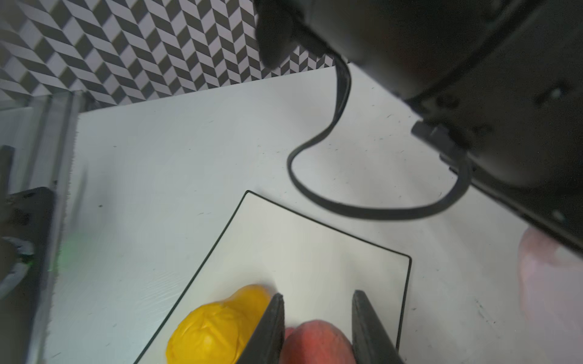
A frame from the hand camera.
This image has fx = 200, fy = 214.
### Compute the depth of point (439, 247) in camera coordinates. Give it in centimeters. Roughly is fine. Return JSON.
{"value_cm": 26}

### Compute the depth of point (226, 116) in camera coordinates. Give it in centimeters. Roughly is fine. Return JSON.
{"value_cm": 38}

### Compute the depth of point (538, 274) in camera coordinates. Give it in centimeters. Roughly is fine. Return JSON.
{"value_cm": 10}

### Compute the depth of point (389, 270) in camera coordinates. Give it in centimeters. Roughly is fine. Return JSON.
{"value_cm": 24}

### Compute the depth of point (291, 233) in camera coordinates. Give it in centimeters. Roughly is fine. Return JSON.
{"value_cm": 26}

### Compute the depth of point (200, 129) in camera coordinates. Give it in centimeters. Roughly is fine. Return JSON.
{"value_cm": 35}

